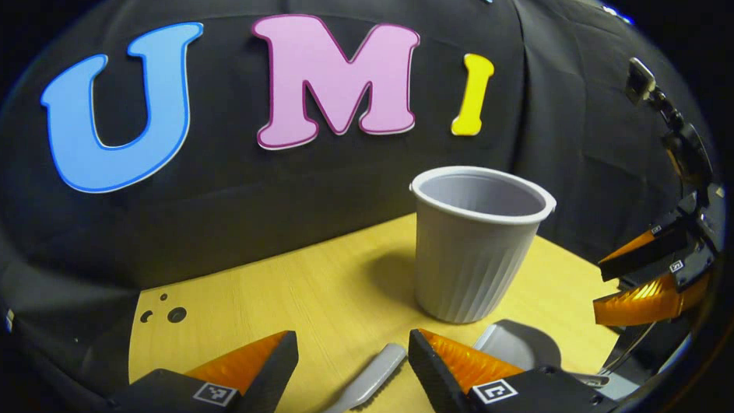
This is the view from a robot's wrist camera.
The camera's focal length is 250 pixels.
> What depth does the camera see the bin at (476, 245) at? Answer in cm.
29.4 cm
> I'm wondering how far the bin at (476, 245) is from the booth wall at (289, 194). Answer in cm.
35.4 cm
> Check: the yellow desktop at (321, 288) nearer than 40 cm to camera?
Nope
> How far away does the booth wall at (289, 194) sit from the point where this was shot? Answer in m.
0.475 m
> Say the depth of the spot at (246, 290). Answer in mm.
491 mm
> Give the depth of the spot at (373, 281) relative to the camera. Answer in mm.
544 mm
